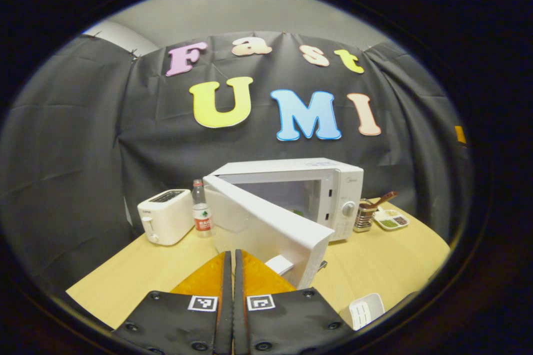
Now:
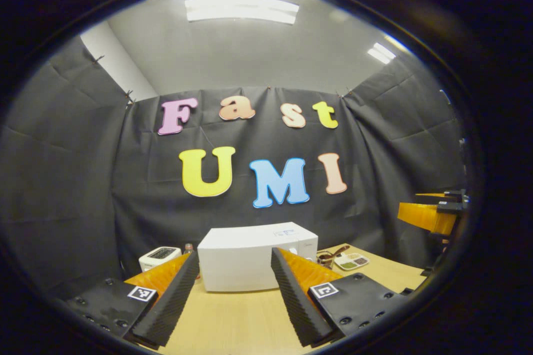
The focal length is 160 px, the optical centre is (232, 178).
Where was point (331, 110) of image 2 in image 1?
[354, 57]
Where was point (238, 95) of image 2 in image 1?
[251, 36]
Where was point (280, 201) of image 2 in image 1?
[308, 135]
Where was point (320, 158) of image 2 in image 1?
[349, 96]
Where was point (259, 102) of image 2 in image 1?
[275, 42]
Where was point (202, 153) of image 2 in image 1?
[215, 84]
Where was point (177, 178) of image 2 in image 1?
[188, 112]
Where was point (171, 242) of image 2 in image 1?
[181, 184]
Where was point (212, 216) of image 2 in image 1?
[229, 150]
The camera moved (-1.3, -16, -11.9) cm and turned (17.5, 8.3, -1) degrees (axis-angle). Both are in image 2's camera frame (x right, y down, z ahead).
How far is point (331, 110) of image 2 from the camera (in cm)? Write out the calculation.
Same point in image 1: (354, 57)
Lens distortion: too large to triangulate
Depth by eye: about 109.7 cm
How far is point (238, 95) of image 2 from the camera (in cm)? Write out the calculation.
Same point in image 1: (251, 36)
Lens distortion: too large to triangulate
Depth by eye: about 114.0 cm
